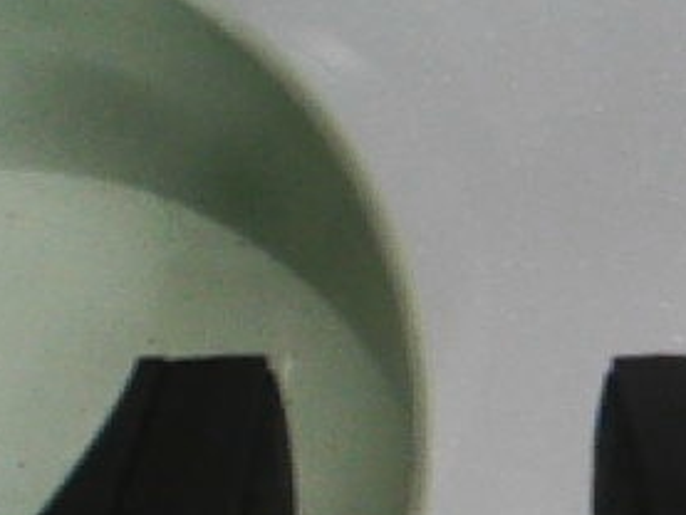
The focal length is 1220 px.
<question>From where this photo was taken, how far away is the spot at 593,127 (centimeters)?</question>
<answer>approximately 20.3 centimeters</answer>
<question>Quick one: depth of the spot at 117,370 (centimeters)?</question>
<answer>approximately 20.6 centimeters</answer>
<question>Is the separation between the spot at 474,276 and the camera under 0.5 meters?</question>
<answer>yes</answer>
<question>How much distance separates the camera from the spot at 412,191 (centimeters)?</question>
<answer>approximately 20.9 centimeters</answer>
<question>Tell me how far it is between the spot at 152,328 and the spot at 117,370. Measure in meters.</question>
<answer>approximately 0.009 meters</answer>
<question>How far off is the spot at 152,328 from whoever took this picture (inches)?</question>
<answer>approximately 8.0 inches</answer>
